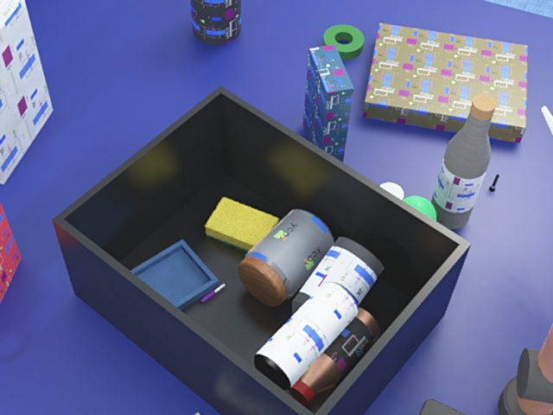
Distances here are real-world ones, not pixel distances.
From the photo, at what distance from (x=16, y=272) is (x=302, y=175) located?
16.30 inches

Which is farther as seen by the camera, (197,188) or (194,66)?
(194,66)

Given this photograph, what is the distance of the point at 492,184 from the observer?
127.2 cm

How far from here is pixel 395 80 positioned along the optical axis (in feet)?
4.453

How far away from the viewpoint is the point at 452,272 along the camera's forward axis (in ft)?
3.306

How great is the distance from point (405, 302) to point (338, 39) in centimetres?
52.8

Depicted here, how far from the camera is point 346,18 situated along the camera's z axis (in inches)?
59.08

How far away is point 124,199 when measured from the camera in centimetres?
109.4

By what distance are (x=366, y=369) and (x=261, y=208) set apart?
38.8 centimetres

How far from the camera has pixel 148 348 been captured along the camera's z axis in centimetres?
107.5

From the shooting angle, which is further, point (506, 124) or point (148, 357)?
point (506, 124)

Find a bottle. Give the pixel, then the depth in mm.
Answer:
(336, 358), 1041 mm

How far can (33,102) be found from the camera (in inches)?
50.13

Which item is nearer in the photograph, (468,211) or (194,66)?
(468,211)

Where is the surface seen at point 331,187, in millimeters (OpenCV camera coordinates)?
(72, -27, 1109)

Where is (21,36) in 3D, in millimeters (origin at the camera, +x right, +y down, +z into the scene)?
(-359, -240, 1187)

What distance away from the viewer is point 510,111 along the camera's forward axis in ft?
4.344

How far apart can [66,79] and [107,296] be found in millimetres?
485
